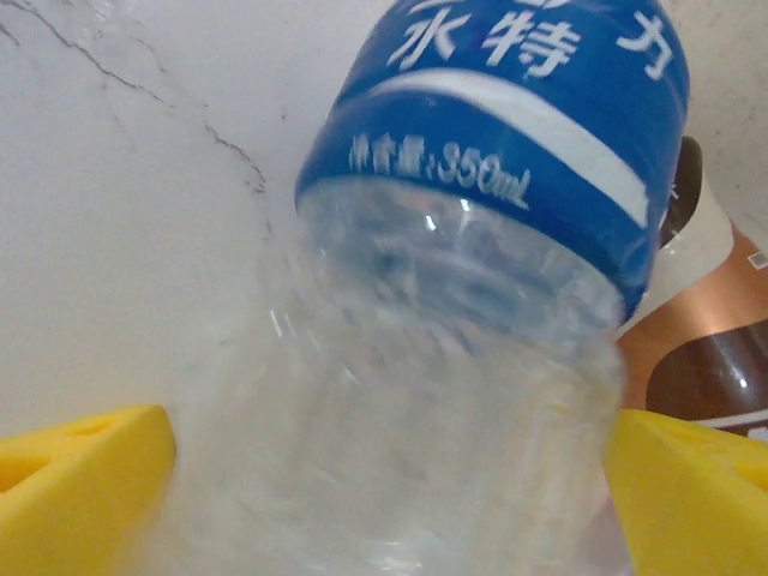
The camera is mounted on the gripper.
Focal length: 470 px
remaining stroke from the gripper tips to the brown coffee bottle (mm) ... 10
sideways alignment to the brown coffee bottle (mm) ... right 63
